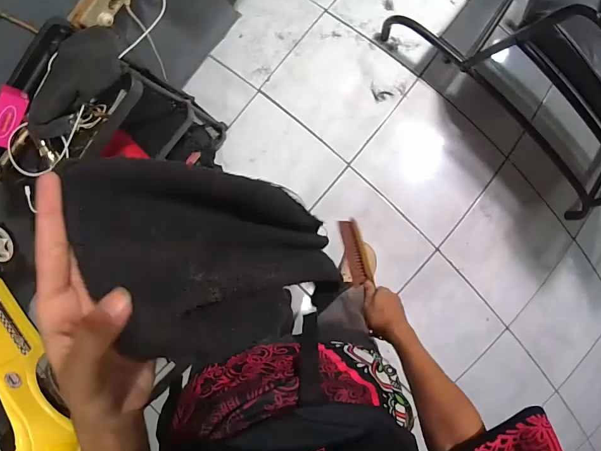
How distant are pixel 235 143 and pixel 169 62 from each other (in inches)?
13.52

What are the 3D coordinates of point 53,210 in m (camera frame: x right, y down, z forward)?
(-0.130, -0.008, 0.176)

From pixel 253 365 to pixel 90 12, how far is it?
79.1 centimetres

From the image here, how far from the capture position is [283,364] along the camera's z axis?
0.466 metres

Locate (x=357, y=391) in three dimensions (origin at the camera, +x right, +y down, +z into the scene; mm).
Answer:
(72, 184, 409)

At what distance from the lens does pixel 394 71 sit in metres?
1.195

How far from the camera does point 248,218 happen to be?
0.360 metres

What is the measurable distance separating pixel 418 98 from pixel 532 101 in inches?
16.92

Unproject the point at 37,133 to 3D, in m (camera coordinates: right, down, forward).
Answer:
(-0.540, -0.200, 0.662)

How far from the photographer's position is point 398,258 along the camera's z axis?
121.5cm

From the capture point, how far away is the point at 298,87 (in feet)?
4.088

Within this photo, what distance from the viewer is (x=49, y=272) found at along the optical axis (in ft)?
0.577

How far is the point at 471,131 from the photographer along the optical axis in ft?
3.853

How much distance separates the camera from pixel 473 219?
118.3cm

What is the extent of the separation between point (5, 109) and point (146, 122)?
0.399 metres

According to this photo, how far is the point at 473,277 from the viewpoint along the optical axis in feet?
3.864
